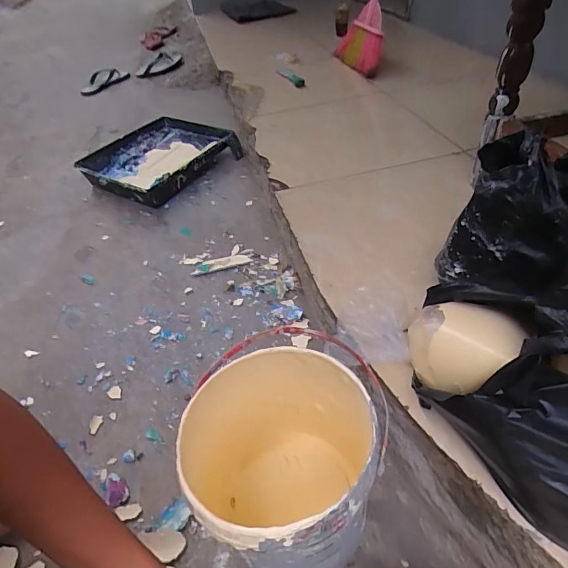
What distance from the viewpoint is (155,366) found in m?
0.677

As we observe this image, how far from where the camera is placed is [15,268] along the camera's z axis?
903 millimetres

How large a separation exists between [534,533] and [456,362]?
0.145 meters

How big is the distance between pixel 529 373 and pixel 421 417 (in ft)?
0.461

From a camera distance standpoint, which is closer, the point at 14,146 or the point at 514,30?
the point at 514,30

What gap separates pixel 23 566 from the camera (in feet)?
1.556

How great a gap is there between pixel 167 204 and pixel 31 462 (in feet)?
2.604

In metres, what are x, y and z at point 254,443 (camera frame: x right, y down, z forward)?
(-0.037, 0.206, 0.536)

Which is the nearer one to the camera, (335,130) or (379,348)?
(379,348)

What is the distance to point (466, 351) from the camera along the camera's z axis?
1.203 ft

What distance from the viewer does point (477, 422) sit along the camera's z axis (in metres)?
0.354

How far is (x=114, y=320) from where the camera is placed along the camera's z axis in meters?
0.763

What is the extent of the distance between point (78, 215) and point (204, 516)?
922mm

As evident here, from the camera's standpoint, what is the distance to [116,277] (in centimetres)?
86.4

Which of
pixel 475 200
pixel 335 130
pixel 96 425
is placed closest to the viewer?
pixel 475 200

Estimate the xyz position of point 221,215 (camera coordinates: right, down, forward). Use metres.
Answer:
(-0.151, -0.167, 1.009)

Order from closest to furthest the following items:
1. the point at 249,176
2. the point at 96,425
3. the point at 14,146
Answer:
the point at 96,425, the point at 249,176, the point at 14,146

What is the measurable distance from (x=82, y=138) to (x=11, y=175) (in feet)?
0.927

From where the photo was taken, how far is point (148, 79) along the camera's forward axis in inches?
67.55

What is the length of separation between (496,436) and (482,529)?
0.144m

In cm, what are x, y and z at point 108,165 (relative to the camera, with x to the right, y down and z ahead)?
(-50.1, -33.8, 118.3)

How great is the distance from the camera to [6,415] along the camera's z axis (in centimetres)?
33.2

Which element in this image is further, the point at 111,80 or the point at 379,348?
the point at 111,80
